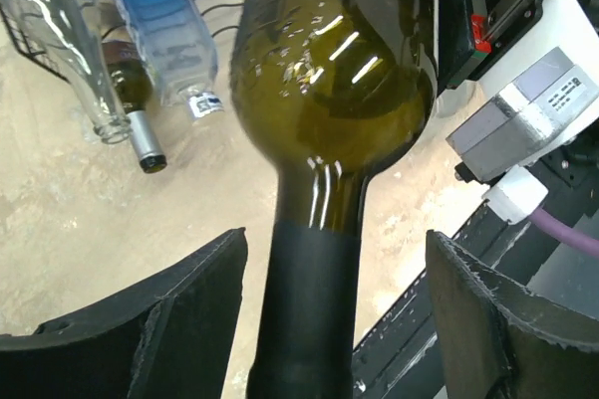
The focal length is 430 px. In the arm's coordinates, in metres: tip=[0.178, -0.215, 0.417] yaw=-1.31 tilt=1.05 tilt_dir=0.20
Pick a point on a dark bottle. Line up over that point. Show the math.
Dark bottle: at (335, 60)
Spot straight below the gripper: (335, 234)
Gap right in the image ~ -0.003 m
Gap up in the image ~ 0.051 m
Image right, in the arm's axes = (cos(yaw), sin(yaw)) = (cos(-1.31), sin(-1.31)) = (0.258, -0.966)
Image up, in the arm's axes = (-sin(yaw), cos(yaw)) = (0.966, 0.258)
Move = gap right * image right + gap up * image up = -0.003 * (0.258, -0.966) + 0.051 * (0.966, 0.258) = (0.048, 0.016) m
New position = tip + move = (0.178, -0.215) + (0.048, 0.016) = (0.226, -0.199) m
Distance to move = sqrt(0.048**2 + 0.016**2) = 0.051 m
Lined up before the move (within 0.02 m)? 0.051 >= 0.02, so no
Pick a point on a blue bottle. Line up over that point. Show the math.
Blue bottle: at (170, 36)
Spot straight below the gripper: (335, 234)
Gap right in the image ~ -0.143 m
Gap up in the image ~ 0.192 m
Image right, in the arm's axes = (cos(yaw), sin(yaw)) = (cos(-1.31), sin(-1.31)) = (0.258, -0.966)
Image up, in the arm's axes = (-sin(yaw), cos(yaw)) = (0.966, 0.258)
Move = gap right * image right + gap up * image up = -0.143 * (0.258, -0.966) + 0.192 * (0.966, 0.258) = (0.149, 0.188) m
New position = tip + move = (0.178, -0.215) + (0.149, 0.188) = (0.327, -0.027) m
Distance to move = sqrt(0.149**2 + 0.188**2) = 0.240 m
Lined up before the move (within 0.02 m)? 0.240 >= 0.02, so no
